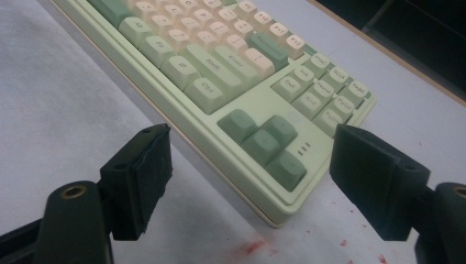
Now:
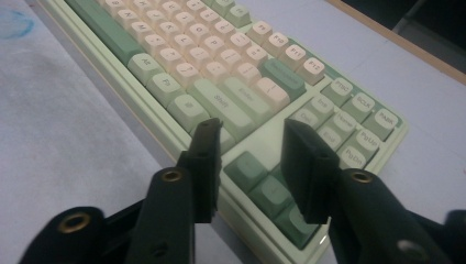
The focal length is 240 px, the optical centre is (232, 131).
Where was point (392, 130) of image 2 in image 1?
[363, 100]
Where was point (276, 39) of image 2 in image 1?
[261, 16]
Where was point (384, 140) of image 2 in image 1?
[356, 107]
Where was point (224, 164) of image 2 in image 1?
[217, 119]
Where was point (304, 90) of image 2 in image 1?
[287, 63]
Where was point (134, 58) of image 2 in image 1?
[126, 20]
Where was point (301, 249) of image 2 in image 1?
[291, 190]
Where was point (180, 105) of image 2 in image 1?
[175, 64]
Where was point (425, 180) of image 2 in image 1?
hidden
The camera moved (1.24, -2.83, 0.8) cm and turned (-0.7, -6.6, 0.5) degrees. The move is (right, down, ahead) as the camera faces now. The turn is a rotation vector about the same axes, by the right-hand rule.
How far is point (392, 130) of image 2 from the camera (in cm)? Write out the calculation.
Match in image 1: (363, 100)
Lens distortion: small
With the camera's turn undone = (363, 100) rotated by (0.7, 6.6, -0.5) degrees = (401, 93)
Parallax in y = 93 - 130 = -37 px
Pixels from centre = 93 - 131 = -38 px
Depth = (focal length * move down - pixels from centre * move ahead) / parallax = (240 * (-2.83) - (-38) * 0.8) / (-37) = (-679.2 - (-30.4)) / (-37) = -648.8 / (-37) = 17.5 cm
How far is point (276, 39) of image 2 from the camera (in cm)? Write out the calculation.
Match in image 1: (261, 16)
Lens distortion: small
With the camera's turn undone = (261, 16) rotated by (0.7, 6.6, -0.5) degrees = (289, 10)
Parallax in y = 10 - 39 = -29 px
Pixels from centre = 10 - 131 = -121 px
Depth = (focal length * move down - pixels from centre * move ahead) / parallax = (240 * (-2.83) - (-121) * 0.8) / (-29) = (-679.2 - (-96.8)) / (-29) = -582.4 / (-29) = 20.1 cm
